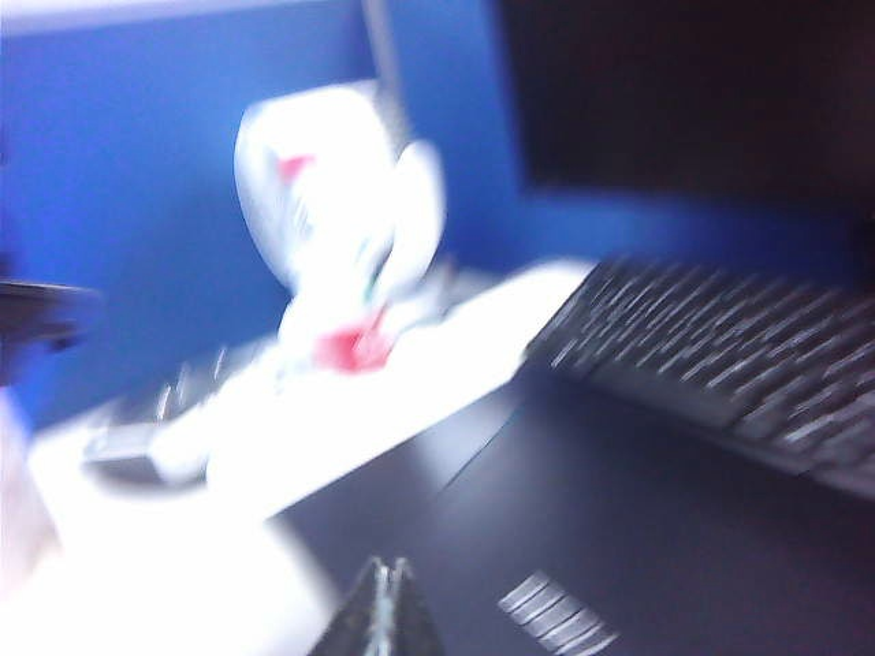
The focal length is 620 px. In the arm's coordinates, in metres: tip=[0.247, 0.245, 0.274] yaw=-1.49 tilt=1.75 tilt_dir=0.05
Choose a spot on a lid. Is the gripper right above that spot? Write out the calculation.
Lid: pixel (643, 548)
Where the gripper would land: below the image
Error right in the image ≈ 0.080 m
Error up in the image ≈ 0.180 m
Image right, in the arm's axes = (cos(yaw), sin(yaw)) = (cos(-1.49), sin(-1.49)) = (0.081, -0.997)
Image up, in the arm's axes = (-sin(yaw), cos(yaw)) = (0.997, 0.081)
Move = error right · image right + error up · image up = 0.080 · (0.081, -0.997) + 0.180 · (0.997, 0.081) = (0.186, -0.065) m
Goal = tip + move = (0.247, 0.245) + (0.186, -0.065) = (0.433, 0.180) m
Distance to move = √(0.186² + (-0.065)²) = 0.197 m
Lined up (within 0.02 m)? 0.197 ≥ 0.02, so no
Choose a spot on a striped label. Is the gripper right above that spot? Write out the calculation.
Striped label: pixel (554, 612)
Where the gripper would land: below the image
Error right in the image ≈ 0.030 m
Error up in the image ≈ 0.149 m
Image right, in the arm's axes = (cos(yaw), sin(yaw)) = (cos(-1.49), sin(-1.49)) = (0.081, -0.997)
Image up, in the arm's axes = (-sin(yaw), cos(yaw)) = (0.997, 0.081)
Move = error right · image right + error up · image up = 0.030 · (0.081, -0.997) + 0.149 · (0.997, 0.081) = (0.151, -0.018) m
Goal = tip + move = (0.247, 0.245) + (0.151, -0.018) = (0.398, 0.227) m
Distance to move = √(0.151² + (-0.018)²) = 0.152 m
Lined up (within 0.02 m)? 0.152 ≥ 0.02, so no
